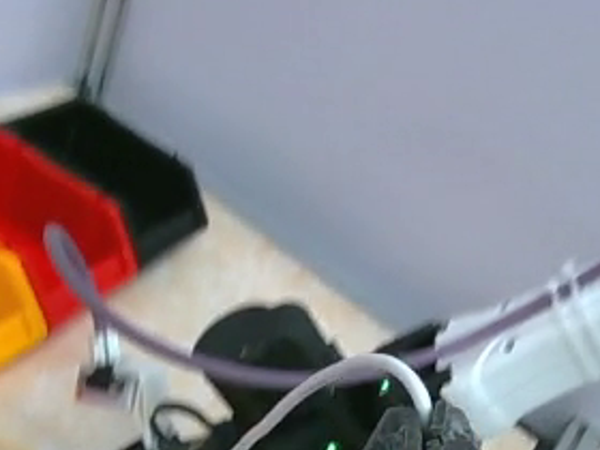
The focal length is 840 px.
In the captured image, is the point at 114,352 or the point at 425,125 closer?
the point at 114,352

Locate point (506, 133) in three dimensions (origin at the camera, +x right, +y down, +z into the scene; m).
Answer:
(0.211, -0.093, 0.849)

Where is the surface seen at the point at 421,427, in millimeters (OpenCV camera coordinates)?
(19, 32, 130)

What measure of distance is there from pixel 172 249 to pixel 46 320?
0.590ft

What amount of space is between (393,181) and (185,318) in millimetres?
281

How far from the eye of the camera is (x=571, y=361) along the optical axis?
45.8 centimetres

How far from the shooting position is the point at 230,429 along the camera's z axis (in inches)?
20.66

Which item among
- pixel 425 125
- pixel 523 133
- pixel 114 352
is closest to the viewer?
pixel 114 352

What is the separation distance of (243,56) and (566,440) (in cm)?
56.9

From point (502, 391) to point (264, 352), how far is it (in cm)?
13.9

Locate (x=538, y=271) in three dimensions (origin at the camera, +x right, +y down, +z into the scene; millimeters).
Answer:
(255, 48, 874)

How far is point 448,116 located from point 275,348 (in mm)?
470

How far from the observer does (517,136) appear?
0.84 meters

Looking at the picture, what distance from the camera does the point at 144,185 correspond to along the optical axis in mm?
913

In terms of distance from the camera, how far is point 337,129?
96.2 cm

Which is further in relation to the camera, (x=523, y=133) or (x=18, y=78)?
(x=18, y=78)

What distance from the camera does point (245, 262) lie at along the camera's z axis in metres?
0.93

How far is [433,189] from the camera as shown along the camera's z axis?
0.92 metres

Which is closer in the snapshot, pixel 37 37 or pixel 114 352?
pixel 114 352

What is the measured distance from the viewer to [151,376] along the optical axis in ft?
1.80

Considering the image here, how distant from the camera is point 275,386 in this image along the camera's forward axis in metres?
0.48

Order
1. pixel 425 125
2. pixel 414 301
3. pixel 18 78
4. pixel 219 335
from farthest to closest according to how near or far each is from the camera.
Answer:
pixel 18 78
pixel 414 301
pixel 425 125
pixel 219 335

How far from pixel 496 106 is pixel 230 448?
0.48m
